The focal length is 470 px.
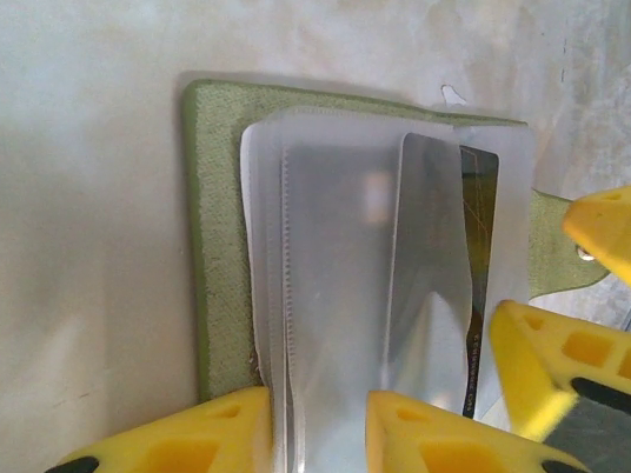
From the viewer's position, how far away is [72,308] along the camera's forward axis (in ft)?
0.227

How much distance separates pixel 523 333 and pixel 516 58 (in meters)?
0.113

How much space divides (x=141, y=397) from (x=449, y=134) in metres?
0.105

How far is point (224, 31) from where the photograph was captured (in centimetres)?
8.5

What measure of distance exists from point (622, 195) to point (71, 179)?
0.184m

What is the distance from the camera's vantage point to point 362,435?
0.112 meters

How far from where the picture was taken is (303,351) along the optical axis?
96 mm

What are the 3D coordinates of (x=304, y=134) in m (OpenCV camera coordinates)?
(-0.002, -0.020, 0.092)

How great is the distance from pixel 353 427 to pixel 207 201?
6.5 cm

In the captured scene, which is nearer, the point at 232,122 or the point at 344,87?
the point at 232,122

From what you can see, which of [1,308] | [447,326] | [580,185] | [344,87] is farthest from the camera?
[580,185]

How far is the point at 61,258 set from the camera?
68mm

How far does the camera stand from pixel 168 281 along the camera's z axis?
0.264 feet

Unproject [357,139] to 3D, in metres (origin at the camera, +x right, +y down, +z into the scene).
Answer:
(0.009, -0.021, 0.102)

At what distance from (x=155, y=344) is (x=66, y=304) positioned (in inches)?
0.67

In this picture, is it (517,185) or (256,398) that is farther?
(517,185)

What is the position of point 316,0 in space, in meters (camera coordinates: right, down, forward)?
(0.000, -0.051, 0.101)

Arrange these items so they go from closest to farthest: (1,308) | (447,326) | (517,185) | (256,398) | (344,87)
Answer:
(1,308) < (256,398) < (344,87) < (447,326) < (517,185)

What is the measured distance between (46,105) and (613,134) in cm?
34.6

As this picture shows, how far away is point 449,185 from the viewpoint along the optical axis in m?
0.135

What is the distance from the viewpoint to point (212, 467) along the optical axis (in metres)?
0.061

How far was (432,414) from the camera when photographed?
0.078 m

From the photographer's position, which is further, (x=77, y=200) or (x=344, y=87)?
(x=344, y=87)
